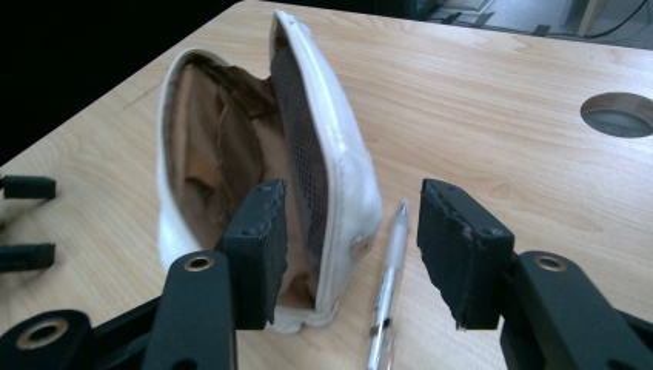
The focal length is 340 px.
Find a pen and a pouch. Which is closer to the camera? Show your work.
Pen: pixel (382, 335), depth ≈ 19.1 cm
Pouch: pixel (253, 130), depth ≈ 30.1 cm
Comparison: 19.1 < 30.1
Closer to the camera: pen
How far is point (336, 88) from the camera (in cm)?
17.9
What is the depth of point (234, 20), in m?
0.517
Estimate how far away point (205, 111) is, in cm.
24.0
